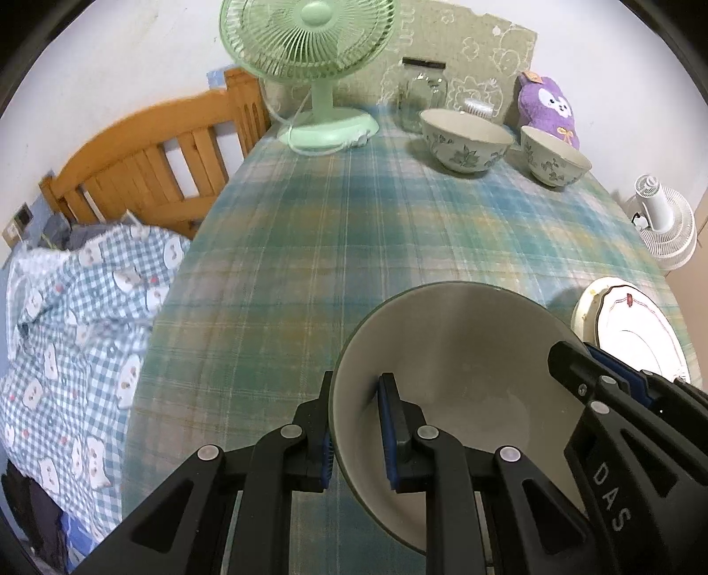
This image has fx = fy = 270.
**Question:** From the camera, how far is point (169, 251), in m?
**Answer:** About 0.570m from the camera.

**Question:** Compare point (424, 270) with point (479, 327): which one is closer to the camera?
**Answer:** That would be point (479, 327).

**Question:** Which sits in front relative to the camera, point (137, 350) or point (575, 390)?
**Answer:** The nearer one is point (575, 390).

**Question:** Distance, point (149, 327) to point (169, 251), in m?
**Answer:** That's roughly 0.282m.

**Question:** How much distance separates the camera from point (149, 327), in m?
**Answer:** Roughly 0.383m from the viewpoint.

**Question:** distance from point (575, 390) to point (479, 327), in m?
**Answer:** ~0.060m

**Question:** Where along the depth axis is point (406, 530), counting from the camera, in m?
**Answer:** That's 0.063m.

